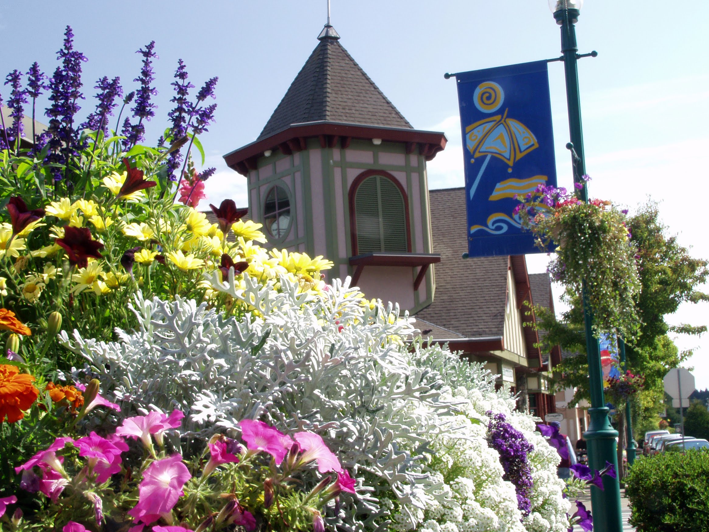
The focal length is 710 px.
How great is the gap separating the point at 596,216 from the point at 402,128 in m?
10.3

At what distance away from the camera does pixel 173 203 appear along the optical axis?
2802 millimetres

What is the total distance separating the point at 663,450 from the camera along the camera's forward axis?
2885 centimetres

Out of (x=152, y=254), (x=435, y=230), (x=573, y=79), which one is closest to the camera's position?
(x=152, y=254)

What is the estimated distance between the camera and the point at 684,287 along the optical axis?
60.3 ft

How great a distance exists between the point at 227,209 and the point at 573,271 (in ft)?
15.0

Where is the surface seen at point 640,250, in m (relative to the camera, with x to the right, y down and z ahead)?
(7.06, -0.38, 17.54)

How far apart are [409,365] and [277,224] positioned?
1410cm

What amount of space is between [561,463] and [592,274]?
2.85 meters

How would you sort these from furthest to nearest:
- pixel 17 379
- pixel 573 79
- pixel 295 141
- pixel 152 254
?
pixel 295 141
pixel 573 79
pixel 152 254
pixel 17 379

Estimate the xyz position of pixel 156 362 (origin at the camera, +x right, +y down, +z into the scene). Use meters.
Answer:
(-0.52, 0.25, 1.86)

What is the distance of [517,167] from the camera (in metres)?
6.75

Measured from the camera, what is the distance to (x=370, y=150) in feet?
53.2

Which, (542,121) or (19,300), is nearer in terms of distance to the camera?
(19,300)

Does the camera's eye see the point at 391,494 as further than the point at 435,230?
No

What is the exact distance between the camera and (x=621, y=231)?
21.2 feet

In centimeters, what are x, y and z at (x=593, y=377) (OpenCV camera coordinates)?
(216, 101, 643)

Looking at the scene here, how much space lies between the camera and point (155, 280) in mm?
2575

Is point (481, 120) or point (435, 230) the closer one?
point (481, 120)

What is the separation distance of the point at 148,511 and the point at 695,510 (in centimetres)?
725

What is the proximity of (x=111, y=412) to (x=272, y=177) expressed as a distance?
15069 millimetres

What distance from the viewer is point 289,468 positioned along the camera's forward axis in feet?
5.10

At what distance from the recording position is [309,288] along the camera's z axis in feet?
9.08
